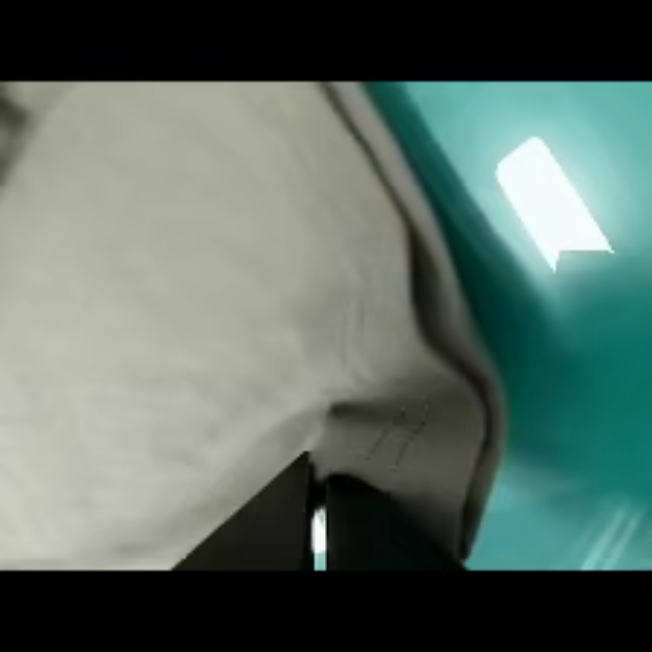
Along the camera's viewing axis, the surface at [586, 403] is 6.1 inches out.
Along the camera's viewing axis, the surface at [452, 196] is 6.1 inches out.
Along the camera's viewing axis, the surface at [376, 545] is 5.3 inches out.
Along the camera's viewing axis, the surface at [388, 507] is 6.0 inches out.
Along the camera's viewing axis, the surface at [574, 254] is 5.7 inches out.
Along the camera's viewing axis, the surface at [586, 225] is 5.5 inches out.
